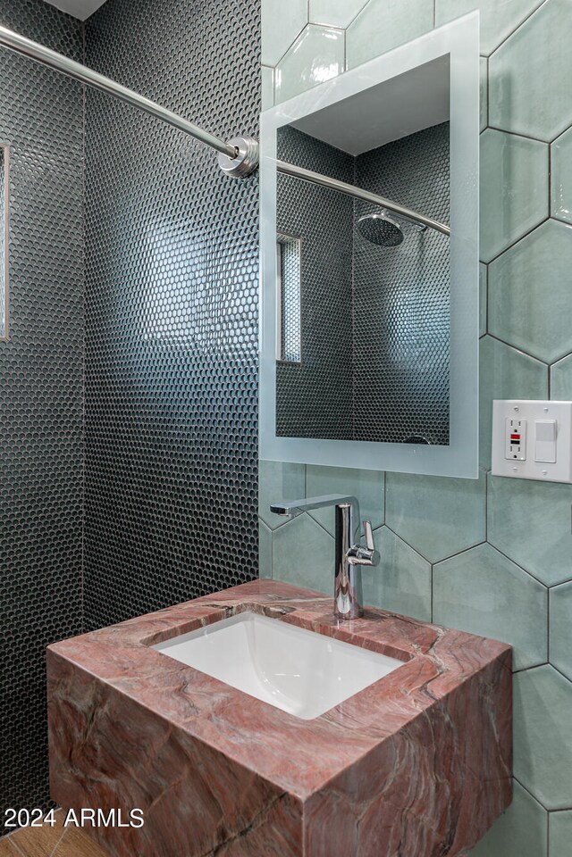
depth of the white rectangular basin at pixel (281, 662): 1.4m
the mirror frame at pixel (459, 262) overall length: 0.7m
camera depth of the mirror frame at pixel (459, 262): 1.3m
